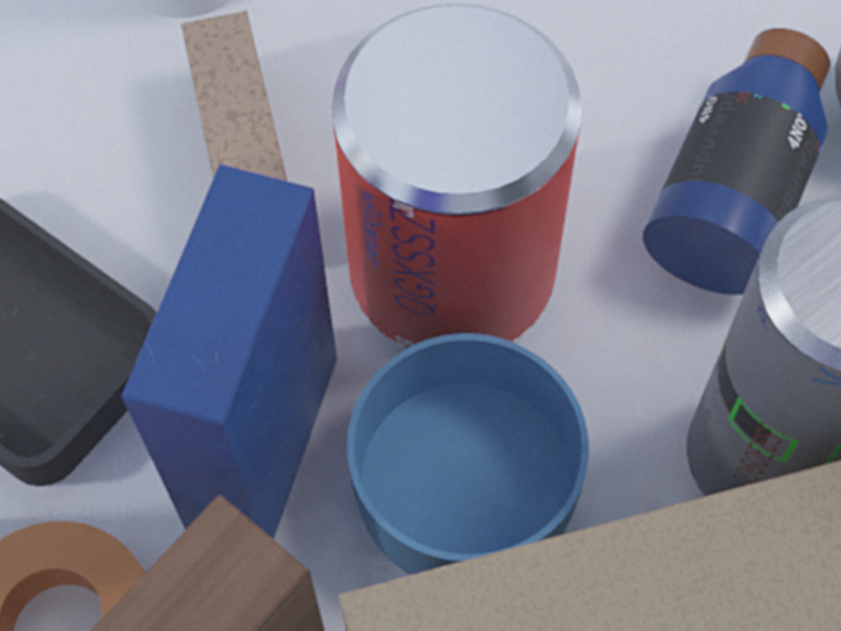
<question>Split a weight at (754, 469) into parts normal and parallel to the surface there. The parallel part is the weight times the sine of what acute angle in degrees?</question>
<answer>Roughly 90 deg.</answer>
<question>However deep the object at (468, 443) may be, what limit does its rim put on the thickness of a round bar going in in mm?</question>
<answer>Roughly 72 millimetres.</answer>
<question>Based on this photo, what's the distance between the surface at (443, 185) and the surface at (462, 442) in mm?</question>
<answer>Roughly 114 millimetres.</answer>
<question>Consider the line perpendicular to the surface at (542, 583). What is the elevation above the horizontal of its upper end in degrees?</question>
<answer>Roughly 90 deg.</answer>
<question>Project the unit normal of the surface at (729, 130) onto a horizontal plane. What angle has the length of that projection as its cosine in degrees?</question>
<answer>Roughly 68 deg.</answer>
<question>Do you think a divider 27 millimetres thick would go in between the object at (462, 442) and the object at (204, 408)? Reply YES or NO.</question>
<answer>NO.</answer>
